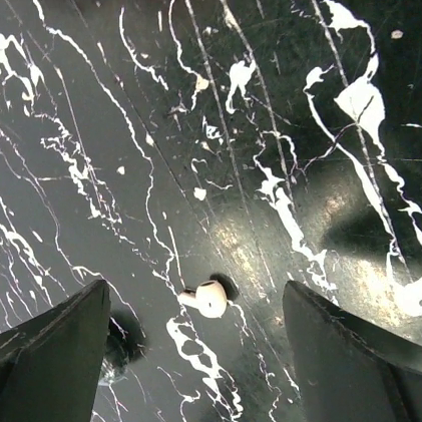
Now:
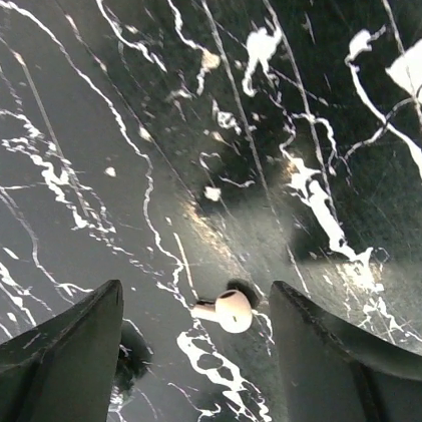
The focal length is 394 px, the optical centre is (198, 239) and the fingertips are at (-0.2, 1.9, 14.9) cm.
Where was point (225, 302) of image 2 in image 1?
[204, 290]
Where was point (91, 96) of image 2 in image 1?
[111, 107]
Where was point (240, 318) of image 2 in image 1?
[214, 305]
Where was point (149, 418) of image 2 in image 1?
[140, 401]
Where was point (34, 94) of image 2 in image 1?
[68, 103]
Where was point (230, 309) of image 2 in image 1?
[207, 296]
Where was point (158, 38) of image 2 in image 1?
[164, 64]
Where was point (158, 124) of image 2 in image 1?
[160, 133]
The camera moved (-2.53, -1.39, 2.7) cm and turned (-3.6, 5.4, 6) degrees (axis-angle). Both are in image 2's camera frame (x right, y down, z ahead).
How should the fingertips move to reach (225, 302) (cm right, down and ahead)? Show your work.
Match in image 1: (204, 290)
Lens distortion: small
With the camera's turn undone = (204, 290) rotated by (3.6, -5.4, -6) degrees = (171, 266)
Disparity in x = 171 − 225 = -54 px
Pixels from centre = 171 − 198 = -27 px
Depth = (focal length × move right − pixels from centre × move ahead) / disparity = (394 × (-2.53) − (-27) × 2.7) / (-54) = (-996.82 − (-72.9)) / (-54) = -923.92 / (-54) = 17.1 cm
Right of the camera = (x − centre x) × depth / focal length = (225 − 198) × 17.1 / 394 = 1.2 cm
Down from the camera = (y − centre y) × depth / focal length = (302 − 239) × 17.1 / 394 = 2.7 cm
From the fingertips = (right, down, depth) − fingertips = (1.2, 2.7, 17.1) − (-0.2, 1.9, 14.9) = (1.4, 0.8, 2.2) cm
Between the fingers? no
